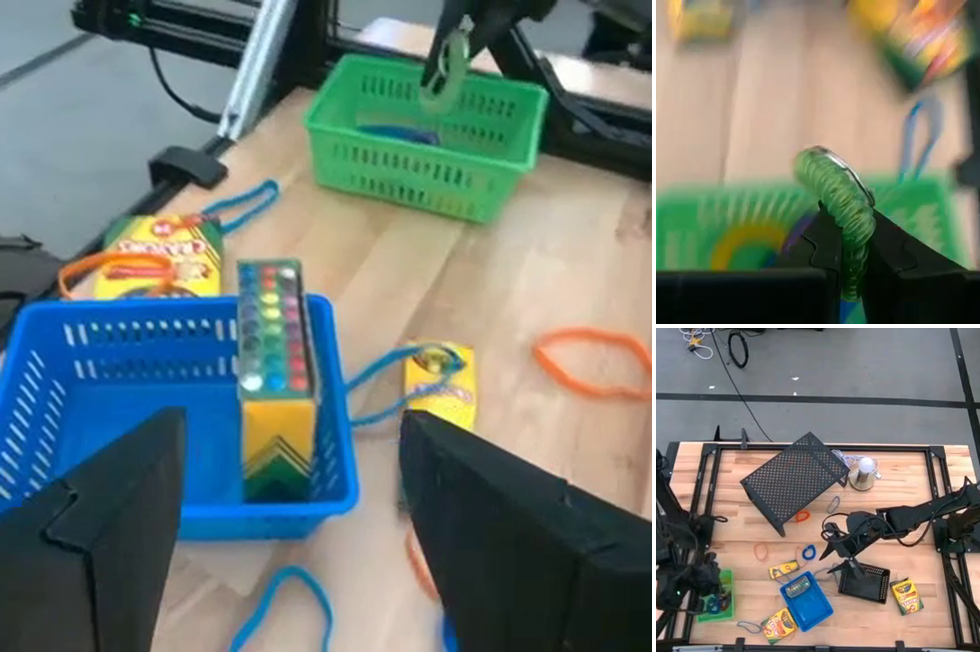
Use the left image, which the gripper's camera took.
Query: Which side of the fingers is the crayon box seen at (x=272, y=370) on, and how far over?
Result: Left by 0.002 meters
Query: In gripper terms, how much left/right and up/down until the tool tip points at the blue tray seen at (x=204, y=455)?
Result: Left by 0.034 meters, down by 0.108 meters
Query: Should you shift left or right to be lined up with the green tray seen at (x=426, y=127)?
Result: Right
